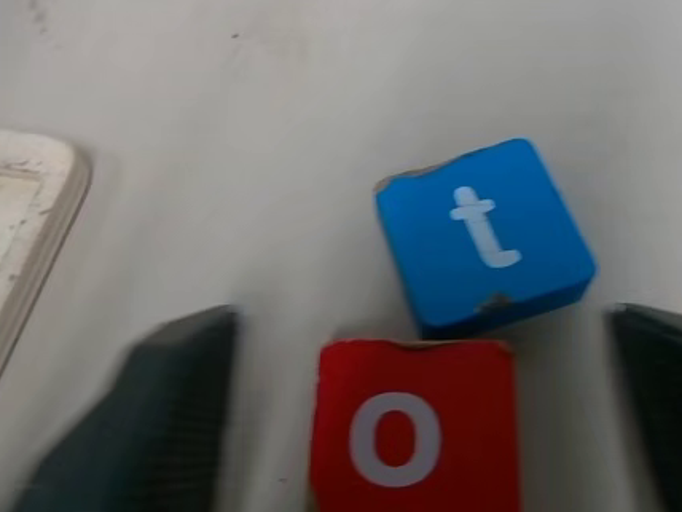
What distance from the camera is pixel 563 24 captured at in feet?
0.443

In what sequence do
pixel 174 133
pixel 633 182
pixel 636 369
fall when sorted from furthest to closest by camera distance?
pixel 174 133 → pixel 633 182 → pixel 636 369

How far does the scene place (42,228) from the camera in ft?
0.413

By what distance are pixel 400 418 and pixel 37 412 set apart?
6.5 centimetres

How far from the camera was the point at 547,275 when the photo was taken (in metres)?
0.099

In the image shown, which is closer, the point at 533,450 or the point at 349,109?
the point at 533,450

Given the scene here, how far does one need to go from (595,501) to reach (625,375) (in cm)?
2.0

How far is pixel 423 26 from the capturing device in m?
0.141

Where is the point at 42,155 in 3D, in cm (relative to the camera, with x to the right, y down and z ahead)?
(-6.3, -2.1, 13.5)

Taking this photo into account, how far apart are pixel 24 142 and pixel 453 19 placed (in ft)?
0.321

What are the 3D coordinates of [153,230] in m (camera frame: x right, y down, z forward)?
(-0.037, -0.005, 0.125)

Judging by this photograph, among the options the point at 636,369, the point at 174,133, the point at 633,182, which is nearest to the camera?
the point at 636,369

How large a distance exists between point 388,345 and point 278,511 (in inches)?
1.22

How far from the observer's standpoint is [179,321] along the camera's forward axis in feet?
0.322

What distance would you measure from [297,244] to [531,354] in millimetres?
47

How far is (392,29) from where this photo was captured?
0.467ft

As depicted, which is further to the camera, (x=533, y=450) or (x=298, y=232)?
(x=298, y=232)

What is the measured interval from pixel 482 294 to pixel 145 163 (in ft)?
0.251

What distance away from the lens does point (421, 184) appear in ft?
0.360

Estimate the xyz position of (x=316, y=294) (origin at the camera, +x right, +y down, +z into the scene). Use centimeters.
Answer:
(-0.4, 0.7, 11.4)

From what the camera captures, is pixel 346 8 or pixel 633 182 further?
pixel 346 8

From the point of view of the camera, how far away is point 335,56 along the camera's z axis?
0.462 ft

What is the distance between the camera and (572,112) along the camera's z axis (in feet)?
0.407
